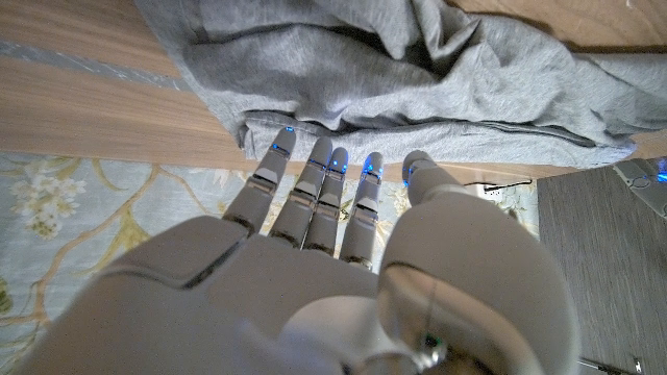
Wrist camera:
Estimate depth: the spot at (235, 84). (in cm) Approximately 18 cm.
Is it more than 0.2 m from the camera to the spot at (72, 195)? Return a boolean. true
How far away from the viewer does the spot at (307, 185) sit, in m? 0.12 m.
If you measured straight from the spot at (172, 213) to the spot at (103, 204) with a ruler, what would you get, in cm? ~9 cm
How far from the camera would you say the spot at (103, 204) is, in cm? Looks like 36 cm.
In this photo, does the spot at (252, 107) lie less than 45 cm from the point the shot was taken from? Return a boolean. true
